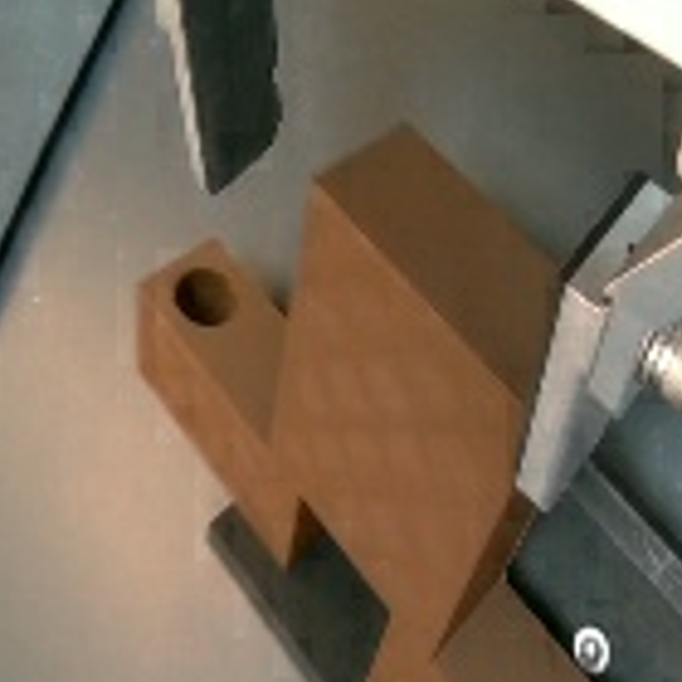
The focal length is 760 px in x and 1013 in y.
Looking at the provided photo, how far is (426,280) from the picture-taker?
14.5cm

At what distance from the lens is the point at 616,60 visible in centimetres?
22.5

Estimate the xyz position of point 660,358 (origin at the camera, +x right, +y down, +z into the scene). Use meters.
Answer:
(0.045, 0.002, 0.107)

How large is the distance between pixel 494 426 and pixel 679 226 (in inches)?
1.95

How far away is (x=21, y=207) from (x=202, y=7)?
8.07 inches

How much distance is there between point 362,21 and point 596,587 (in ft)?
0.506

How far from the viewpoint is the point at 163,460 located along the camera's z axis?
0.279 meters

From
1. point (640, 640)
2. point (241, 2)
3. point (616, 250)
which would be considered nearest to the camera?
point (616, 250)

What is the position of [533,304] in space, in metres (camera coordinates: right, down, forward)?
(0.037, -0.005, 0.148)

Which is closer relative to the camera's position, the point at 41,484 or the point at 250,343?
the point at 250,343

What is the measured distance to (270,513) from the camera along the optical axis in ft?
0.700

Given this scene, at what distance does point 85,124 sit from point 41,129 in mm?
17

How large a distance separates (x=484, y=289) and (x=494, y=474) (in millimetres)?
27

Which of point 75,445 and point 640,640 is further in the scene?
point 75,445

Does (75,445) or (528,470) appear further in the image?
(75,445)

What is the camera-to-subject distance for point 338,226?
15.3cm

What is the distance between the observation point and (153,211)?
11.46 inches

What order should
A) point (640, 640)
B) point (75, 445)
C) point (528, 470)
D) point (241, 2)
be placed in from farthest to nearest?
point (75, 445) > point (640, 640) > point (241, 2) > point (528, 470)

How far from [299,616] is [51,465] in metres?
0.139

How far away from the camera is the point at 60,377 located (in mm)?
304

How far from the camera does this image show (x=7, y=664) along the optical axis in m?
0.304

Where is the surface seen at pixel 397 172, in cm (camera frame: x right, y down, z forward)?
(1.2, -2.6, 16.1)

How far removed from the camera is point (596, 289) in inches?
4.18
